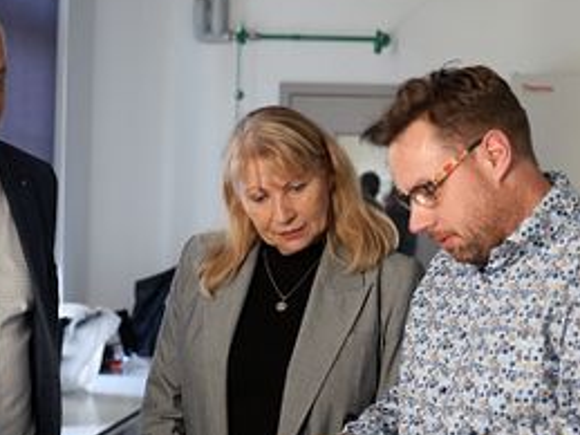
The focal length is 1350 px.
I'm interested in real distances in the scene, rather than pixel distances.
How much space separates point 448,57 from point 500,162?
17.0ft

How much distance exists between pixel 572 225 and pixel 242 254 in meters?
0.71

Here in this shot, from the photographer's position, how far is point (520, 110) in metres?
1.82

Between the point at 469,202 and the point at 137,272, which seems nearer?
the point at 469,202

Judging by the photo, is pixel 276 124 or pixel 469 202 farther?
pixel 276 124

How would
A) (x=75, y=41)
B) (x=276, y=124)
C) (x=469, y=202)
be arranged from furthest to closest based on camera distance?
(x=75, y=41)
(x=276, y=124)
(x=469, y=202)

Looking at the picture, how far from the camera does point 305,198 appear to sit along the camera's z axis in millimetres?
2270

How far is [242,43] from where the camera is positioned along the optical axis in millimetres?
6981

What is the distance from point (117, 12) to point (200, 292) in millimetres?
4967

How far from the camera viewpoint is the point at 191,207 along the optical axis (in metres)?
7.07

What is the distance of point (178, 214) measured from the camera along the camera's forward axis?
7.09m

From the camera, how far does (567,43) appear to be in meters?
6.82

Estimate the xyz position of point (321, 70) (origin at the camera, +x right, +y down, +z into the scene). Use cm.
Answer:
(16, -75, 696)

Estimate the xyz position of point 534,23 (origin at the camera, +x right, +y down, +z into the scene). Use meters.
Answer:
(1.21, -0.96, 6.83)

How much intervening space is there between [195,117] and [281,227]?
190 inches

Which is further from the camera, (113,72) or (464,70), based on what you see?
(113,72)

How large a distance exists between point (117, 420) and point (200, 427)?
2.01 meters

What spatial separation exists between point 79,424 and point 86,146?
313 cm

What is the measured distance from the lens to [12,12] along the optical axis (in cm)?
588

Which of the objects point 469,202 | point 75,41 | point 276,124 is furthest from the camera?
point 75,41

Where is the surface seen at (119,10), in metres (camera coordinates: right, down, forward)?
(-0.90, -1.09, 7.08)

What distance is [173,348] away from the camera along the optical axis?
2.35 metres

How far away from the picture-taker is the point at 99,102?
711 centimetres
